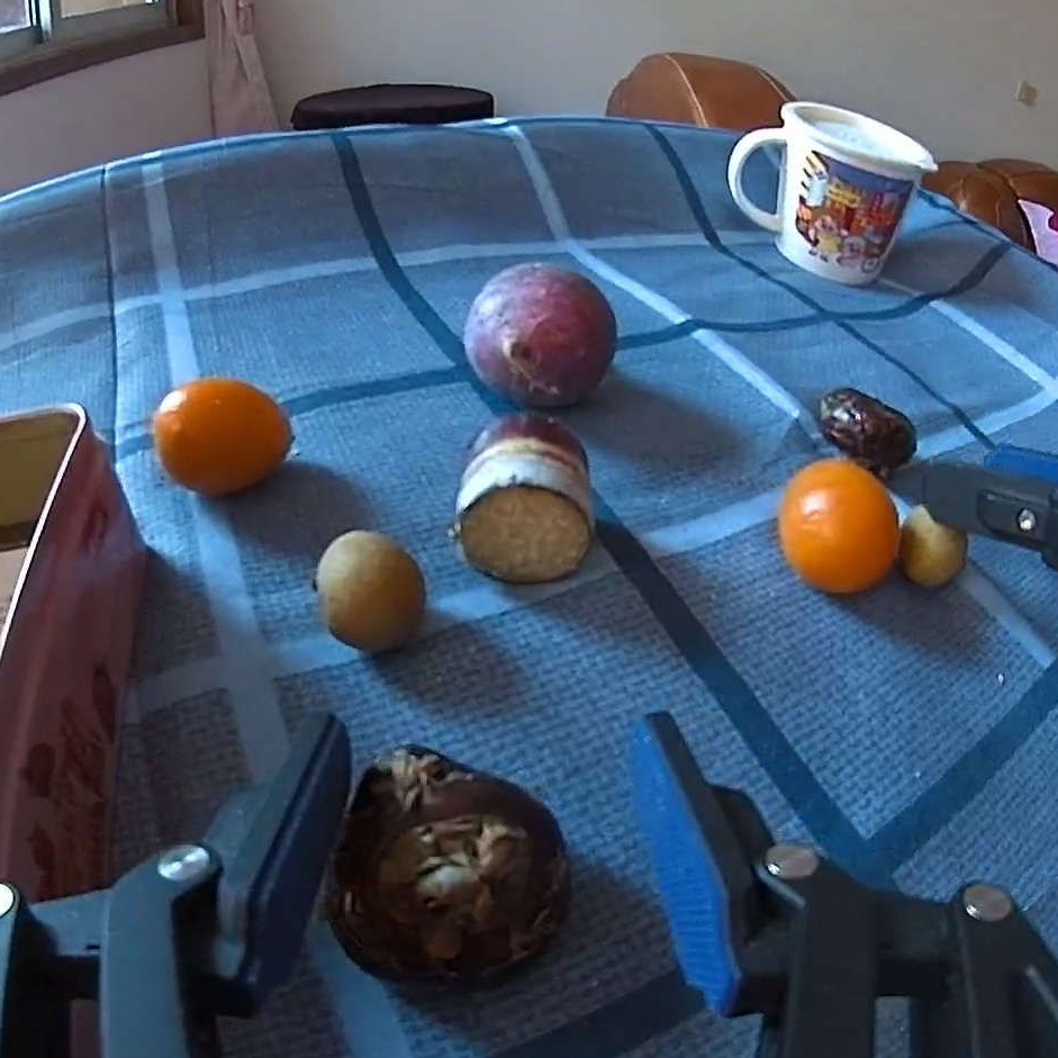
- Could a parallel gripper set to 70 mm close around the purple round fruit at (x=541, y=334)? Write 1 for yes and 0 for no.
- 1
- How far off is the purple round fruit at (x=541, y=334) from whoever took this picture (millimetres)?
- Somewhere near 210 mm.
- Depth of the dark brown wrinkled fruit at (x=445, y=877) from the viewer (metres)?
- Somewhere near 0.10 m.
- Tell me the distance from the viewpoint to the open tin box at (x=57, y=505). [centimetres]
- The camera is 13 cm from the open tin box at (x=57, y=505).
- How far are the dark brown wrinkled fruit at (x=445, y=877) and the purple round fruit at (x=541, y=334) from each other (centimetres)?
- Around 17 cm, point to point.
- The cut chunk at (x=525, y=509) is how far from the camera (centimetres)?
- Roughly 16 cm.
